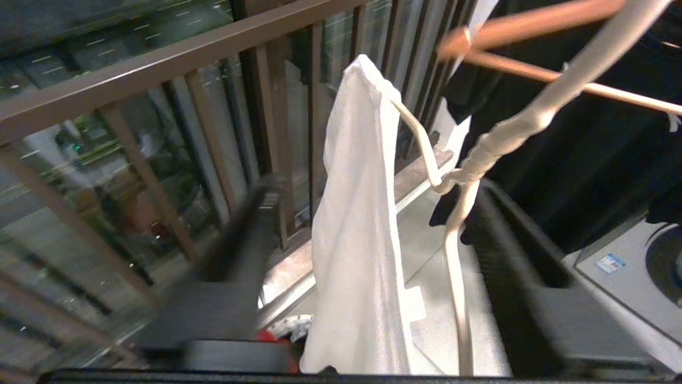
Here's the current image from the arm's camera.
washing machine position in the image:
<628, 266>
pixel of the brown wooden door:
Brown wooden door not visible
